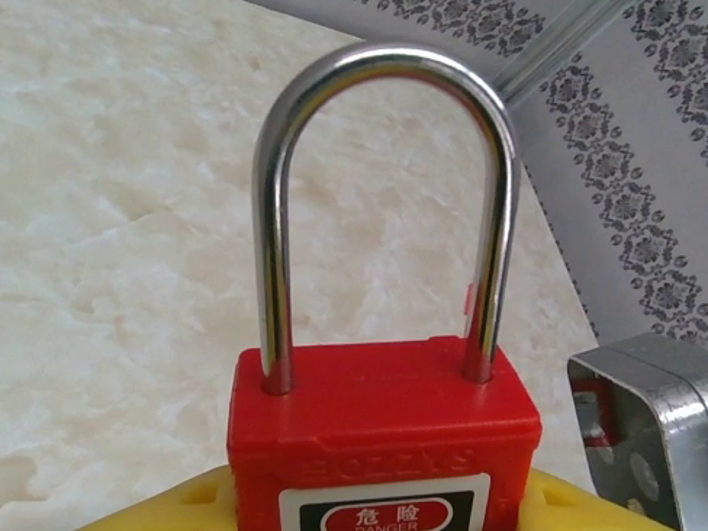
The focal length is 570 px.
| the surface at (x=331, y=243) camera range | 49.1 cm |
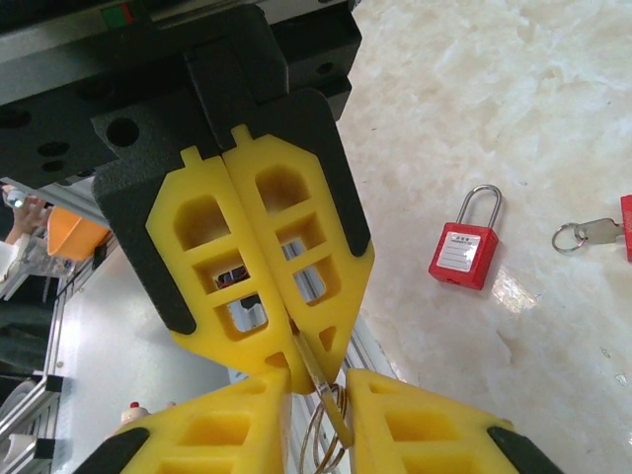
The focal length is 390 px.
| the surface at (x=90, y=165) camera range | 10.4 cm |
